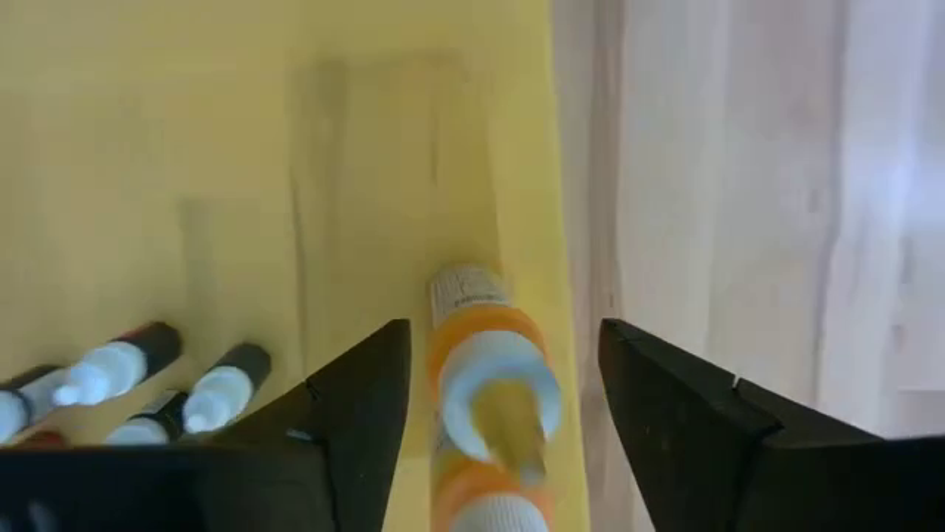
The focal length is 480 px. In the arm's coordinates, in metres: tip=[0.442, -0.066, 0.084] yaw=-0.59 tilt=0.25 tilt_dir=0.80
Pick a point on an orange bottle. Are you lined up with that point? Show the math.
Orange bottle: pixel (488, 387)
Going straight down, the gripper lands at: (516, 344)
Error right in the picture ≈ -0.008 m
Error up in the picture ≈ -0.008 m
Picture right, in the arm's axes = (cos(yaw), sin(yaw)) = (cos(-0.59), sin(-0.59)) = (0.831, -0.556)
Picture up, in the arm's axes = (-sin(yaw), cos(yaw)) = (0.556, 0.831)
Move = error right × picture right + error up × picture up = -0.008 × (0.831, -0.556) + (-0.008) × (0.556, 0.831) = (-0.011, -0.002) m
New position = tip + move = (0.442, -0.066) + (-0.011, -0.002) = (0.431, -0.068) m
Length of the move = √((-0.011)² + (-0.002)²) = 0.011 m
Lined up (within 0.02 m)? 0.011 < 0.02, so yes
